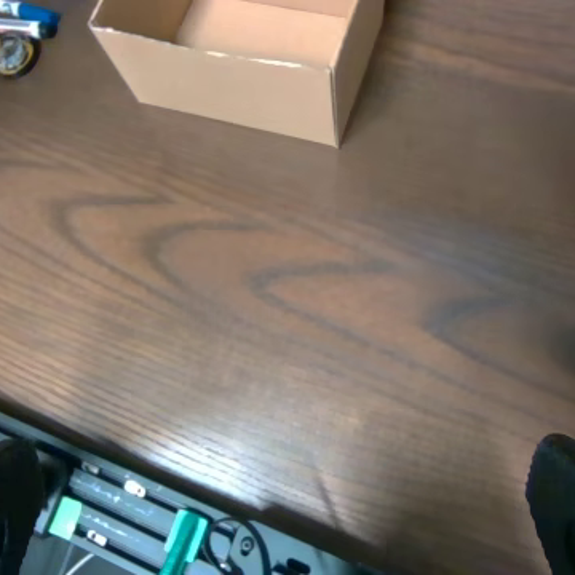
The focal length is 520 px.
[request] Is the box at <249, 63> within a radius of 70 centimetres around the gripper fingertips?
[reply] Yes
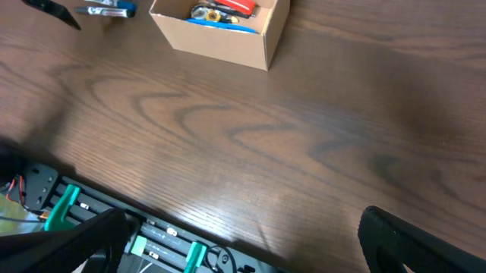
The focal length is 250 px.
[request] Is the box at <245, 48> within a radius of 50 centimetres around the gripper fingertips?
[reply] Yes
